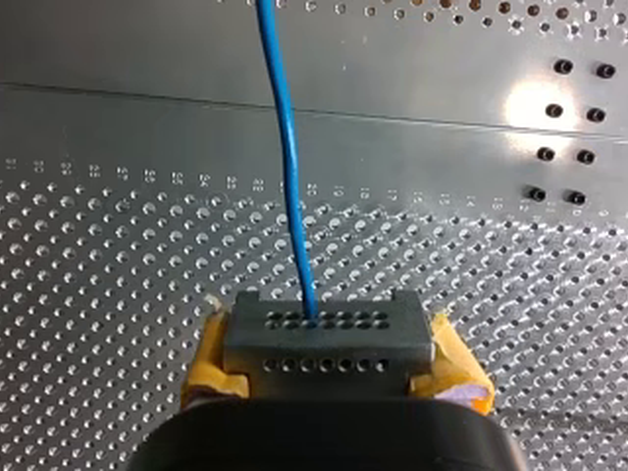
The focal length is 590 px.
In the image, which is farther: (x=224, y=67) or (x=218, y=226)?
(x=218, y=226)

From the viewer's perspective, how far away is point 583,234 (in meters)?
0.451

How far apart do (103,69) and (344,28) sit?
0.556ft

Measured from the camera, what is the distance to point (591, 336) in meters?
0.475

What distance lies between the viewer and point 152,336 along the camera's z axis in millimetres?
473

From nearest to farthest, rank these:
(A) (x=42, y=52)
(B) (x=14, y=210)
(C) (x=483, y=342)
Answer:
(A) (x=42, y=52)
(B) (x=14, y=210)
(C) (x=483, y=342)

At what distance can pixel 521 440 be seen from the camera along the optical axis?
502mm

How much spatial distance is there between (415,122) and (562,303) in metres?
0.187

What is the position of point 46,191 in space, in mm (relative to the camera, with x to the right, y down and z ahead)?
(-198, -33, 440)

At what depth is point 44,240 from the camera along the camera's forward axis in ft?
1.479

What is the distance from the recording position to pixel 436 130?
1.406ft

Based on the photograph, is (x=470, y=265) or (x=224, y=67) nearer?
(x=224, y=67)

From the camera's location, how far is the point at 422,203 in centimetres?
44.4

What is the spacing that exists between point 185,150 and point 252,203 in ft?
0.202

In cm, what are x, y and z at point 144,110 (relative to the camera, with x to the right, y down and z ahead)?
(-12.1, -8.8, 42.4)

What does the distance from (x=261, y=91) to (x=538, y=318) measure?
0.914ft

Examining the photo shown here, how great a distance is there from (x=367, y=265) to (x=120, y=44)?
238 millimetres

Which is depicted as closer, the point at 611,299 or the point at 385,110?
the point at 385,110

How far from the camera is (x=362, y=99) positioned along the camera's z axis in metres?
0.422

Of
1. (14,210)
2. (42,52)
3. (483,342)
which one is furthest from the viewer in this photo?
(483,342)

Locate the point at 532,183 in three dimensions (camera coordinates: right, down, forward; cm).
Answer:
(16.2, -3.8, 44.0)

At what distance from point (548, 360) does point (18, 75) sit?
1.494 ft

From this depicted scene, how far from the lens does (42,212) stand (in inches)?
17.51
